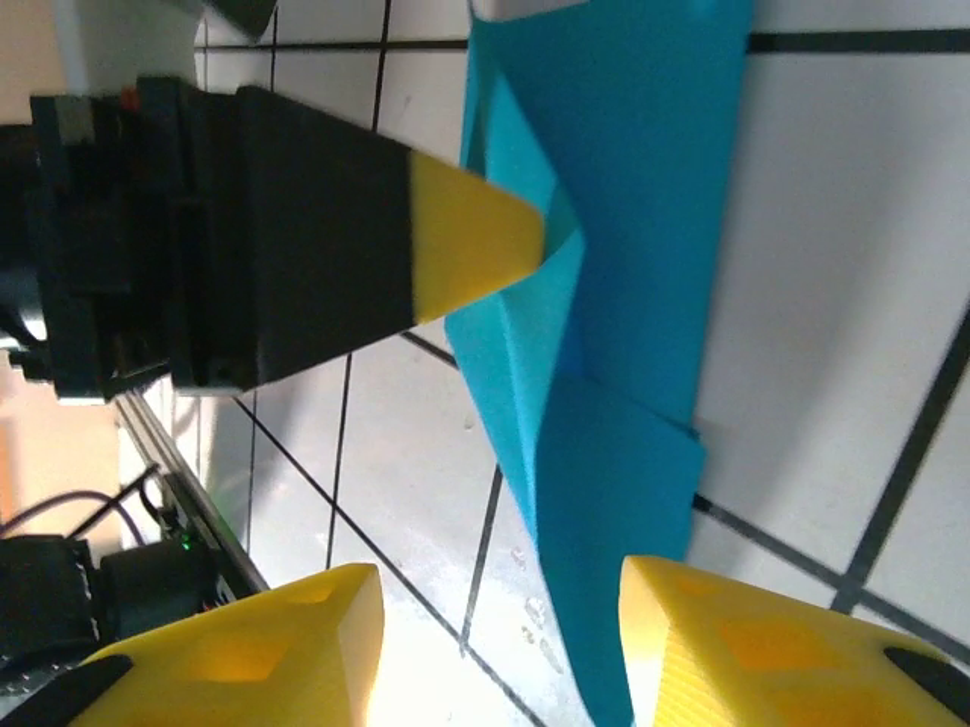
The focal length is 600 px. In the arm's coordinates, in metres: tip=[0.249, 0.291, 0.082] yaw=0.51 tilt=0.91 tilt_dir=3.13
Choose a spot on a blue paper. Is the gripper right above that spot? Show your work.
Blue paper: pixel (600, 112)
Going straight down, the gripper lands at: (720, 501)
Error right in the picture ~ -0.029 m
Error up in the picture ~ 0.095 m
Picture right, in the arm's axes = (cos(yaw), sin(yaw)) = (cos(0.51), sin(0.51)) = (0.873, 0.488)
Picture up, in the arm's axes = (-sin(yaw), cos(yaw)) = (-0.488, 0.873)
Move = error right * picture right + error up * picture up = -0.029 * (0.873, 0.488) + 0.095 * (-0.488, 0.873) = (-0.072, 0.069) m
Target = tip + move = (0.249, 0.291) + (-0.072, 0.069) = (0.177, 0.360) m
Distance to move = sqrt((-0.072)**2 + 0.069**2) = 0.100 m
Lined up (within 0.02 m)? 0.100 >= 0.02, so no
